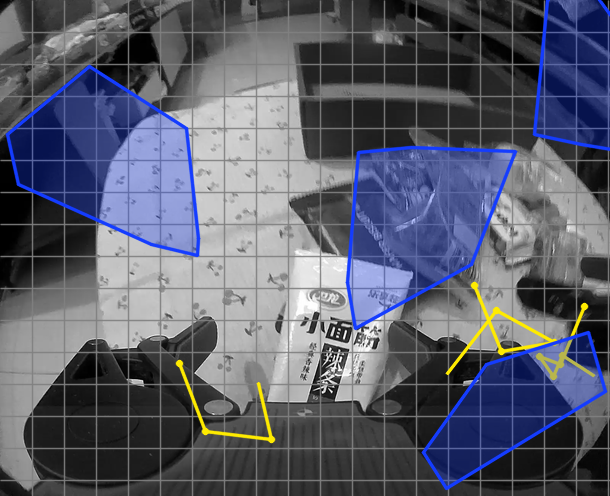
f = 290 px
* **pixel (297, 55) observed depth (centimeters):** 27.8
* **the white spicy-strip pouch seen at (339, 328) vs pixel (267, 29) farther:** pixel (267, 29)
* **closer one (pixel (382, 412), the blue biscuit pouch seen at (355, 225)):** pixel (382, 412)
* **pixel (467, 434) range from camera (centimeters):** 4.5
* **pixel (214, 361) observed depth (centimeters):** 17.9
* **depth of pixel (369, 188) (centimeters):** 21.9
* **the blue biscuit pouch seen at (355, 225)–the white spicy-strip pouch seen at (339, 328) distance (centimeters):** 7.7
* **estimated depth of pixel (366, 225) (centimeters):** 19.6
